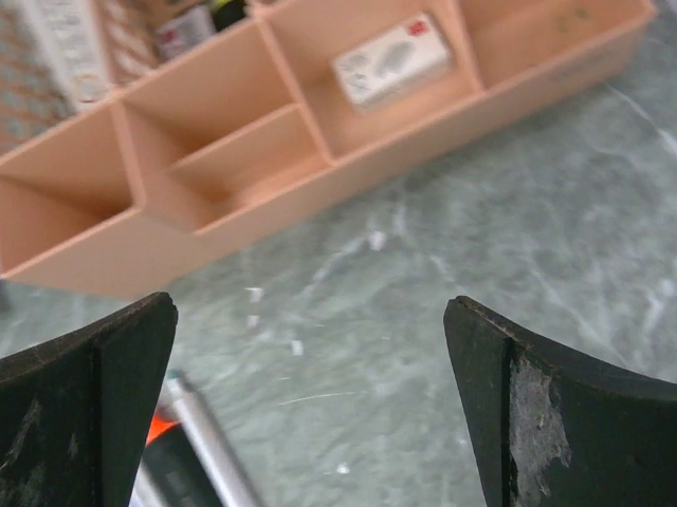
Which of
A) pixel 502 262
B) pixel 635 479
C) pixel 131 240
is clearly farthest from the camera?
pixel 502 262

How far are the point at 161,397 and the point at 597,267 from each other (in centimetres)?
25.0

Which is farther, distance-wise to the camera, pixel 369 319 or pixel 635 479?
pixel 369 319

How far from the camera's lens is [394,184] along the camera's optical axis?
26.5cm

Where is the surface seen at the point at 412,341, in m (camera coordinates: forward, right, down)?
(0.243, 0.038, 0.046)

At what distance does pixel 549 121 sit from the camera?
9.90 inches

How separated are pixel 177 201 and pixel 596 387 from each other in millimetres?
205

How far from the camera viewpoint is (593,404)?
0.07 m

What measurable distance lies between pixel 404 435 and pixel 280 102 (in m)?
0.19

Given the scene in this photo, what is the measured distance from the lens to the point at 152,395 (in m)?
0.13

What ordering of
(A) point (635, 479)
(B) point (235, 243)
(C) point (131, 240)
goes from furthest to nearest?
(B) point (235, 243) > (C) point (131, 240) > (A) point (635, 479)

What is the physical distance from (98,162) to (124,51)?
0.06 meters

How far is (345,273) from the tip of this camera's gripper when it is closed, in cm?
11.2

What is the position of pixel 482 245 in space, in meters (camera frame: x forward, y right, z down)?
(0.245, 0.076, -0.004)

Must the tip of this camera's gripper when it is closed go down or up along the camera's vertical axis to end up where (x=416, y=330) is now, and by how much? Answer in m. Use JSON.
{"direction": "down", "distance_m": 0.022}

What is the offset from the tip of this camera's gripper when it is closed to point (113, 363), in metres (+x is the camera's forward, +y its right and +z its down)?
(-0.041, -0.044, 0.008)

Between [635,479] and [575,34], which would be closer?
[635,479]

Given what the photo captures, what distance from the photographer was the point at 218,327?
0.27m

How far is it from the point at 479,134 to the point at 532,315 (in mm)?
101

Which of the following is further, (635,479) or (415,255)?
(415,255)

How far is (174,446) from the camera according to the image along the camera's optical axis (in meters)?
0.25

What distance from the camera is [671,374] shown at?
212 mm

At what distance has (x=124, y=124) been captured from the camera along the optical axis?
0.21 m

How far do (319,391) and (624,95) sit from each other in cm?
22.7

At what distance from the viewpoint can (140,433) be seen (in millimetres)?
122

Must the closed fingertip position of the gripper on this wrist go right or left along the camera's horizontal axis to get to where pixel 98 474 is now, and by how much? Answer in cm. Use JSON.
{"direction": "left", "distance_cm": 4.4}

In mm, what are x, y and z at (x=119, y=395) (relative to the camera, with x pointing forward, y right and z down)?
(110, -54, 35)
